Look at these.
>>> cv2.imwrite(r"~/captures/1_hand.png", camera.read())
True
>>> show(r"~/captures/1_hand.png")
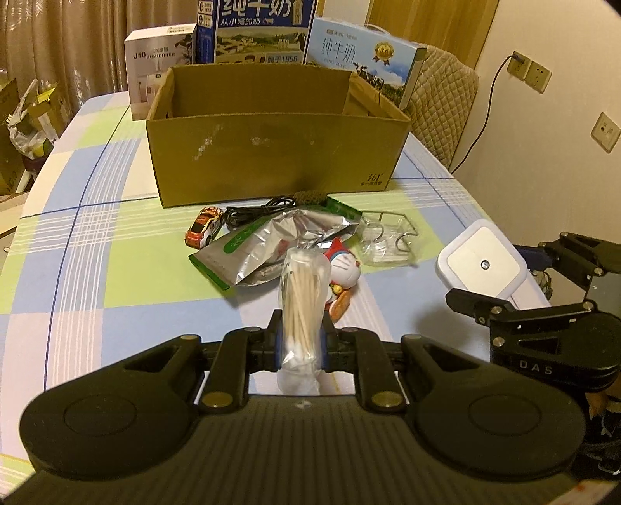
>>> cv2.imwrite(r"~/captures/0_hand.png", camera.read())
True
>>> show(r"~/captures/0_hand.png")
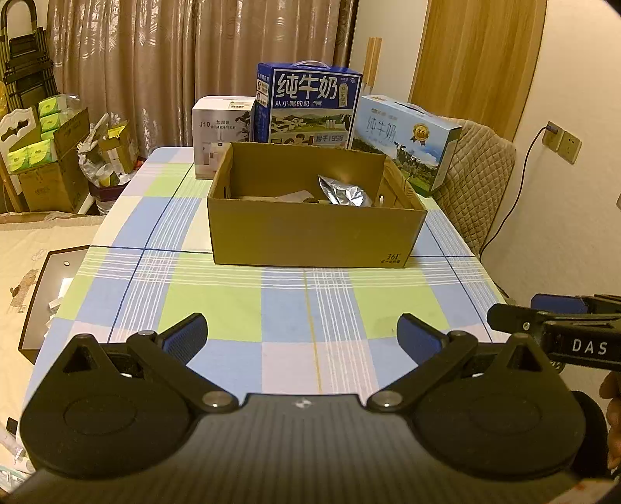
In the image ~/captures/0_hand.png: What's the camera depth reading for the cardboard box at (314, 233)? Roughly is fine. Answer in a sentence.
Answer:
The cardboard box at (314, 233) lies at roughly 44 cm from the camera.
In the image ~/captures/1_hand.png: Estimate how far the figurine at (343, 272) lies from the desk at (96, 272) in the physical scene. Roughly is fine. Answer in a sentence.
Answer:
A straight line from the desk at (96, 272) to the figurine at (343, 272) would be 28 cm long.
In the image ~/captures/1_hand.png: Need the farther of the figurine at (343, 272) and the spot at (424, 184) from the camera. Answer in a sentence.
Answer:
Of the figurine at (343, 272) and the spot at (424, 184), the more remote from the camera is the spot at (424, 184).
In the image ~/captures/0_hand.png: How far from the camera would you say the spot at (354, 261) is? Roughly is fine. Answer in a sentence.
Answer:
The spot at (354, 261) lies at roughly 49 cm from the camera.
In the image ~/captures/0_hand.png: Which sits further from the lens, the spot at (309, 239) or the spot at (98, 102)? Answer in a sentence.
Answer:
Of the spot at (98, 102) and the spot at (309, 239), the camera is farther from the spot at (98, 102).
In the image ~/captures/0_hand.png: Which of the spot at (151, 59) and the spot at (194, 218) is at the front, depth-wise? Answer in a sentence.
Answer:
From the camera's viewpoint, the closer of the spot at (151, 59) and the spot at (194, 218) is the spot at (194, 218).
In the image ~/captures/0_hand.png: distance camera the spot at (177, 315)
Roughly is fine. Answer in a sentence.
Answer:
The image puts the spot at (177, 315) at a depth of 38 cm.
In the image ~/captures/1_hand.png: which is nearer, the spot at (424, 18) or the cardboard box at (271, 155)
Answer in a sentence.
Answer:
Looking at the spot at (424, 18) and the cardboard box at (271, 155), the camera sits closer to the cardboard box at (271, 155).
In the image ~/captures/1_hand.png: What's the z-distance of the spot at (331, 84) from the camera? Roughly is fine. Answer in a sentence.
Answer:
Seen from the camera, the spot at (331, 84) lies at a depth of 48 cm.
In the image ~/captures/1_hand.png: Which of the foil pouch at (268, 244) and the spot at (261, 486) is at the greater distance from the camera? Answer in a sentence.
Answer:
Between the foil pouch at (268, 244) and the spot at (261, 486), the more distant from the lens is the foil pouch at (268, 244).
